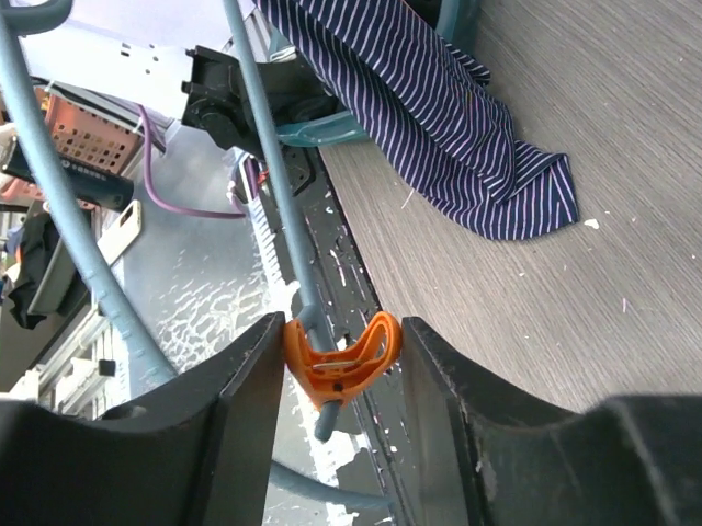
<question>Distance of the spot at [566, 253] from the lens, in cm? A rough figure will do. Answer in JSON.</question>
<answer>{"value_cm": 36}</answer>
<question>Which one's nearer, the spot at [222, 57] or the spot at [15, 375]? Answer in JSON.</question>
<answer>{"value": "spot at [222, 57]"}</answer>
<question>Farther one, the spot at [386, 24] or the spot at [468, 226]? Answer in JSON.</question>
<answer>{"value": "spot at [468, 226]"}</answer>
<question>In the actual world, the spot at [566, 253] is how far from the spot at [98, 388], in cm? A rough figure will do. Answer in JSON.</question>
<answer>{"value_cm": 77}</answer>
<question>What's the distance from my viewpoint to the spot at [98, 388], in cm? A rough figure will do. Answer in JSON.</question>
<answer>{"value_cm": 80}</answer>
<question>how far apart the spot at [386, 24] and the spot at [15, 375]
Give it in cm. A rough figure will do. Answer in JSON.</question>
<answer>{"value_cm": 126}</answer>
